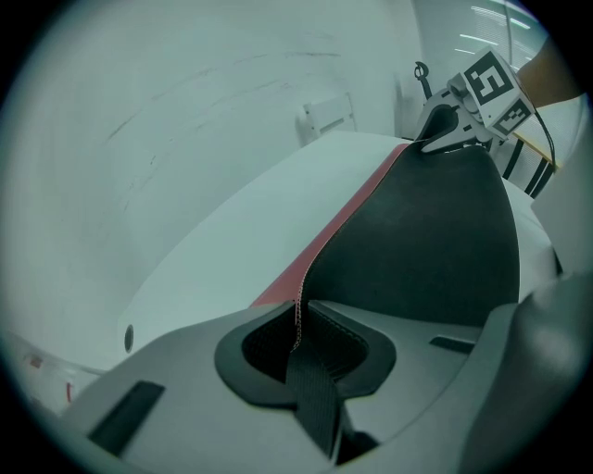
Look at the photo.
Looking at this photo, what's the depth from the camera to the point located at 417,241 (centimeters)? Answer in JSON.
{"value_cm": 12.2}
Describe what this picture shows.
A fisheye view from a gripper shows a dark sheet of material with a reddish strip along one side, held over a white surface, with another gripper bearing black-and-white markers at the far end.
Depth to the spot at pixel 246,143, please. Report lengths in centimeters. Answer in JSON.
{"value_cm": 40.0}
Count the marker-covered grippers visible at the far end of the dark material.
There is one.
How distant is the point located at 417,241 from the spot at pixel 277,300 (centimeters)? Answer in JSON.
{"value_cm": 15.8}
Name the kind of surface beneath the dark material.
It is over a smooth white surface, next to a pale wall.
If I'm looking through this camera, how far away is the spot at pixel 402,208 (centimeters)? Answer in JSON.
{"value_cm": 14.1}
